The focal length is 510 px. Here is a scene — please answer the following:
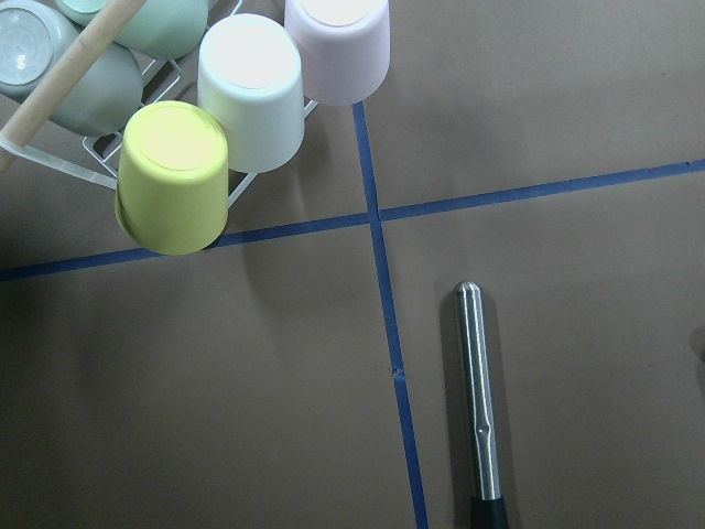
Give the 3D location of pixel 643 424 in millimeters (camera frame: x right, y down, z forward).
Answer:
(239, 129, 420)

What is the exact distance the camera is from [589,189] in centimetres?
42.8

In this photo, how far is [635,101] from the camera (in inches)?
16.89

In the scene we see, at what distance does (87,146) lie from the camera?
1.443 feet

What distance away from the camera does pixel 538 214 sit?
42.9 centimetres

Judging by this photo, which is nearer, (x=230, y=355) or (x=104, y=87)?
(x=104, y=87)

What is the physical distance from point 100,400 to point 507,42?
1.513 ft

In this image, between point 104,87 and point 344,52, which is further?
point 104,87

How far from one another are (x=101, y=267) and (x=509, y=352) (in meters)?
0.353

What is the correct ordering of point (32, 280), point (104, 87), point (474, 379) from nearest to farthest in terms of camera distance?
point (104, 87)
point (474, 379)
point (32, 280)

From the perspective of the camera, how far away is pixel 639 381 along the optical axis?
42.1 centimetres

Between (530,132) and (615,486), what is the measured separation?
301mm

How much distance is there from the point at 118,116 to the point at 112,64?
0.127 ft

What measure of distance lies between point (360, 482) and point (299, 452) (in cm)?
5.7

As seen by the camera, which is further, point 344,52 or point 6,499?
point 6,499

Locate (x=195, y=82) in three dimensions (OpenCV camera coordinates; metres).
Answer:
(-0.135, -0.159, 0.439)

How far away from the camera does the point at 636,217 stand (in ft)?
1.397

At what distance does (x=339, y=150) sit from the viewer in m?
0.437

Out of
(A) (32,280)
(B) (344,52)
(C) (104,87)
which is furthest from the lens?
(A) (32,280)

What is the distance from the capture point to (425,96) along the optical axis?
436 mm

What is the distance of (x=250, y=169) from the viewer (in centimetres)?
34.6

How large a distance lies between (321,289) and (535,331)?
0.182 metres

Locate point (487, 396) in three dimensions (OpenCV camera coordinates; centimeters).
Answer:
(10.7, 10.3, 41.0)
